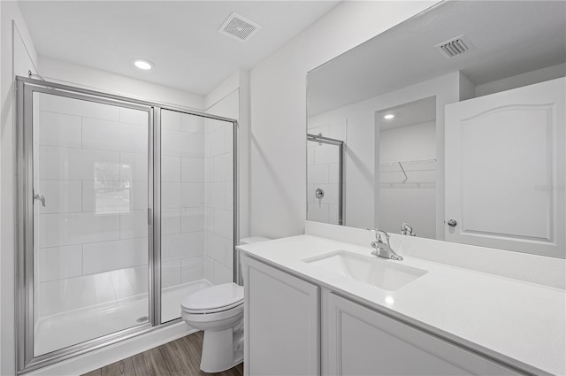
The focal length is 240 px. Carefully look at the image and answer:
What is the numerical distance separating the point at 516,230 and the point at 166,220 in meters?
2.27

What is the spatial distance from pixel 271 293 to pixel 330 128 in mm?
1054

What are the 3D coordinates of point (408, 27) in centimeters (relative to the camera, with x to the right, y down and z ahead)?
(62, -79, 120)

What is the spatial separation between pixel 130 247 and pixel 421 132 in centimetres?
249

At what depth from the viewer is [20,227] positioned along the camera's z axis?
4.82 feet

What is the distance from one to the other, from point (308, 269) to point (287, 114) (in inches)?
49.6

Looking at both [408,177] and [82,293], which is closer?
[408,177]

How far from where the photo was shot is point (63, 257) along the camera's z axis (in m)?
2.03

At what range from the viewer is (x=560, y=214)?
81cm

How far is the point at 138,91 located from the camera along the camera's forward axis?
2.53m

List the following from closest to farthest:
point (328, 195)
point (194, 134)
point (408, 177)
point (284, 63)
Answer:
point (408, 177), point (328, 195), point (284, 63), point (194, 134)

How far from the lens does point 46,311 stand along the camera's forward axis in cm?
184

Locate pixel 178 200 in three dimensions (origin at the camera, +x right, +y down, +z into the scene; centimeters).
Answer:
(-97, 11, 225)

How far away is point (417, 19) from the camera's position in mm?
1165

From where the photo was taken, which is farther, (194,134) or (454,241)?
(194,134)

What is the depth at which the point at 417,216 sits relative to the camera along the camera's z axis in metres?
1.18

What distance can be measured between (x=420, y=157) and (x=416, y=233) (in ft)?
1.19

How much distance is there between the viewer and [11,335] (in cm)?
138

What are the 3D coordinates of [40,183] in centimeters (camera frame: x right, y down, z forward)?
(-172, -3, 173)

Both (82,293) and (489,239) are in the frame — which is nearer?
(489,239)

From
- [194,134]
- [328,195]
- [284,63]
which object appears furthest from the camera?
[194,134]

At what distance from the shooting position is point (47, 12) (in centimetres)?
157

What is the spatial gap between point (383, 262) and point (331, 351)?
0.46m
